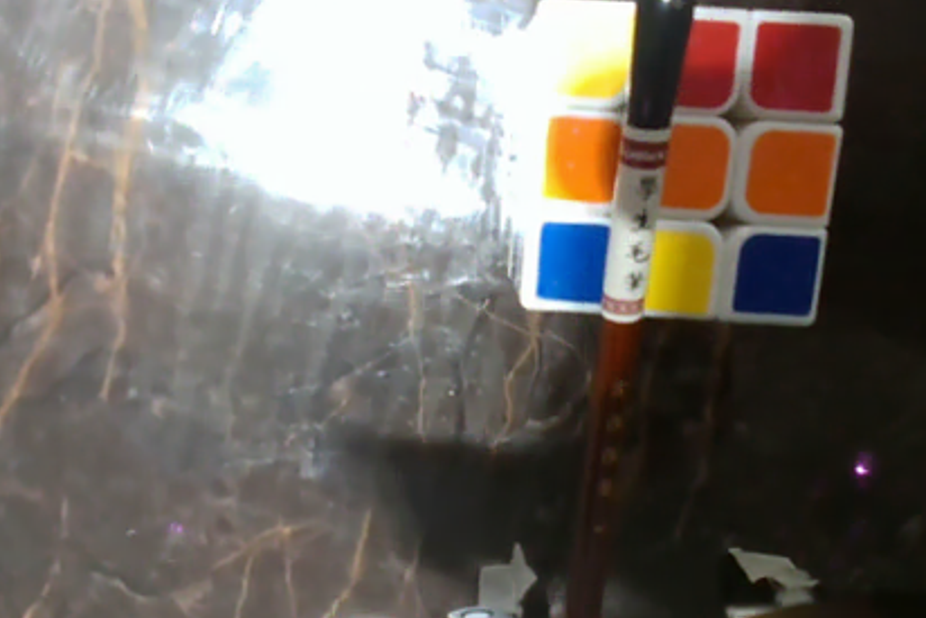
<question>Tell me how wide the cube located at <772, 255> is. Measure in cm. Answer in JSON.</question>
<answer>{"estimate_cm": 1.8}</answer>
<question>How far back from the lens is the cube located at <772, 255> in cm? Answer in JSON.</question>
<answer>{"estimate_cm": 18.6}</answer>
